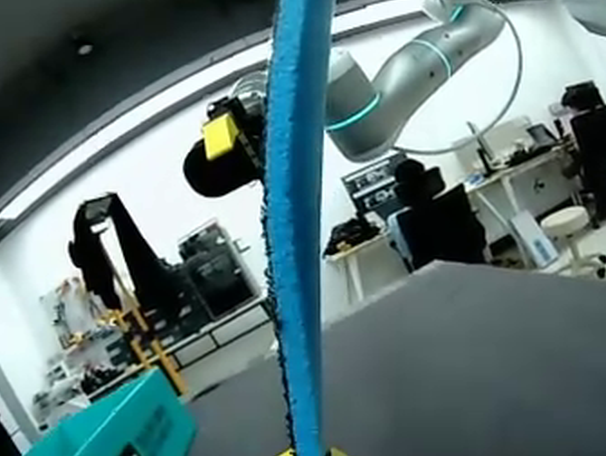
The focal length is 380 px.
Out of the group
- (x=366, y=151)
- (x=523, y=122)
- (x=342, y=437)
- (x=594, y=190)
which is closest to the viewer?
(x=342, y=437)

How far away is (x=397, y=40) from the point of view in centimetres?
338.1

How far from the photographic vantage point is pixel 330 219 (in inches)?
123.64

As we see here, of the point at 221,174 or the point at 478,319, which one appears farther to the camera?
the point at 478,319

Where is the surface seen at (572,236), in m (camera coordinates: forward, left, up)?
(1.986, -1.686, 0.035)

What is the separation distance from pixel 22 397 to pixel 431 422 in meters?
3.50

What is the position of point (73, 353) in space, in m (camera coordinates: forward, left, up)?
(2.931, 2.142, -1.048)

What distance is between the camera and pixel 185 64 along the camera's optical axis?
2.83m

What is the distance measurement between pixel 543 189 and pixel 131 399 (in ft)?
11.74

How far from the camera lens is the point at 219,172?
16.18 inches

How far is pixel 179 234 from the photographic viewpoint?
121.34 inches

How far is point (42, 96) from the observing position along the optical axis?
2721 millimetres

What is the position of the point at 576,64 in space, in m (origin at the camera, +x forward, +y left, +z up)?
(3.480, -3.207, 2.208)

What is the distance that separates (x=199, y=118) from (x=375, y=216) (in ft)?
5.68

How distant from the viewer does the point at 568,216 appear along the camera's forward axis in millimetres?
1927

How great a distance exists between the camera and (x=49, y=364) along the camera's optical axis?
113.97 inches

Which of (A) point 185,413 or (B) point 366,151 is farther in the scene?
(A) point 185,413

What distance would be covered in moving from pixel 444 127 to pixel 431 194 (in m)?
1.55

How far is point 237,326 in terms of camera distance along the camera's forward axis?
3.10 metres

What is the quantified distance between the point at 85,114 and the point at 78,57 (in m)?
0.58

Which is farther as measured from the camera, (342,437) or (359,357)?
(359,357)

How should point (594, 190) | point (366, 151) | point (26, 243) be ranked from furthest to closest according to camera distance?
point (26, 243) → point (594, 190) → point (366, 151)

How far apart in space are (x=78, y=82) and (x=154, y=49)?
71.8 centimetres
